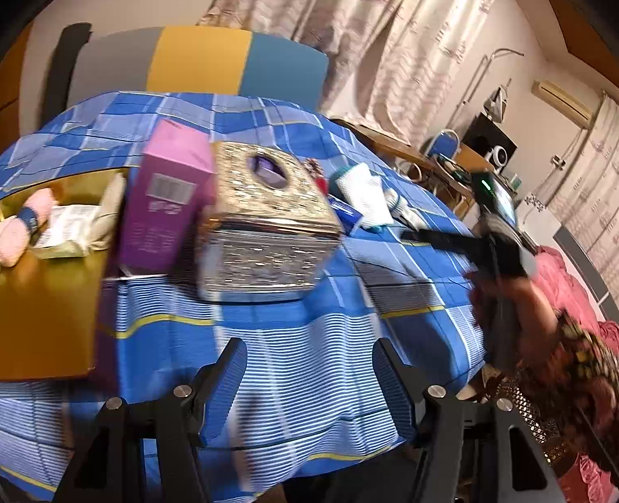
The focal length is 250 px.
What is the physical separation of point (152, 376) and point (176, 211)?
13.1cm

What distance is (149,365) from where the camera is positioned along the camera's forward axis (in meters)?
0.148

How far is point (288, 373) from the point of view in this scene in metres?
0.191

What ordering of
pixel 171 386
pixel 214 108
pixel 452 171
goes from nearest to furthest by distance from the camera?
pixel 171 386 < pixel 214 108 < pixel 452 171

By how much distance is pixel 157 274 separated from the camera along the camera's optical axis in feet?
0.709

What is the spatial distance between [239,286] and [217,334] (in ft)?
0.152

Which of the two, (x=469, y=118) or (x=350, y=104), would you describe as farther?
(x=469, y=118)

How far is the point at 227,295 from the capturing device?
0.713 feet

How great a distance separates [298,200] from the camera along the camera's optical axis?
0.213m

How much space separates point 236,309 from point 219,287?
0.109 feet

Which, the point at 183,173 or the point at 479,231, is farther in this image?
the point at 479,231

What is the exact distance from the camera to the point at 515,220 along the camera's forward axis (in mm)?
213

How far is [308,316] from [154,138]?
0.721ft

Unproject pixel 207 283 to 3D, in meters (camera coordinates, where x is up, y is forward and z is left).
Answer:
(-0.027, 0.200, 0.088)

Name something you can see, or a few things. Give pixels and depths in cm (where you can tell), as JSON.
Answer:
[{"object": "purple box", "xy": [164, 202], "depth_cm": 17.0}, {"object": "sock roll", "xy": [397, 202], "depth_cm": 50.0}, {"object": "pink yarn ball", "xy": [15, 234]}, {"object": "silver tissue box", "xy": [266, 234], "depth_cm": 18.4}, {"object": "folded pale cloth", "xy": [80, 230]}, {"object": "white cloth", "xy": [359, 191], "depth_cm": 44.7}]

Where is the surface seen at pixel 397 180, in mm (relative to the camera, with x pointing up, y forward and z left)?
(227, 736, -275)

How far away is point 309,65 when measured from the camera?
2.957ft

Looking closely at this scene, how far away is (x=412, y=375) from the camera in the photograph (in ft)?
0.263
